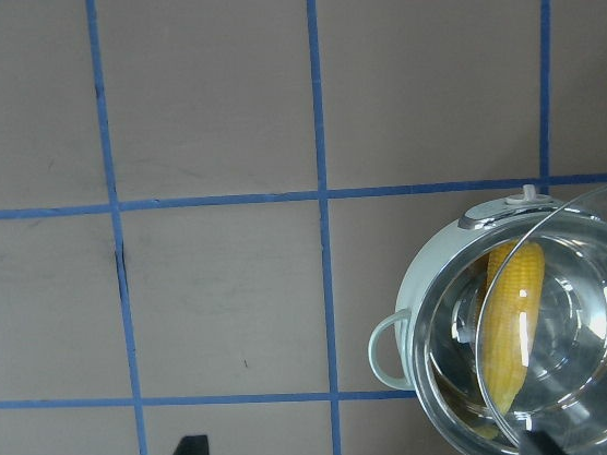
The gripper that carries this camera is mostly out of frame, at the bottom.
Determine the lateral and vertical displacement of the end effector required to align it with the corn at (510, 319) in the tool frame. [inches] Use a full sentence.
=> Move the gripper 6.5 inches to the right and 1.1 inches down.
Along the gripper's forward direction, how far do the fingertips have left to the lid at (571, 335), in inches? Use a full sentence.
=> In the gripper's forward direction, the gap from the tips to the lid at (571, 335) measures 14.3 inches.
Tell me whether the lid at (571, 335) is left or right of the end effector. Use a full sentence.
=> For alignment with the lid at (571, 335), the direction of travel is right.
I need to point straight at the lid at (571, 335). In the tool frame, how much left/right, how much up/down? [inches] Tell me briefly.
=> Shift 9.8 inches to the right and 2.2 inches down.
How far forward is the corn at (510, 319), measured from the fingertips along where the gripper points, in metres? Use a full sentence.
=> The along-axis distance from the fingertips to the corn at (510, 319) works out to 0.313 metres.
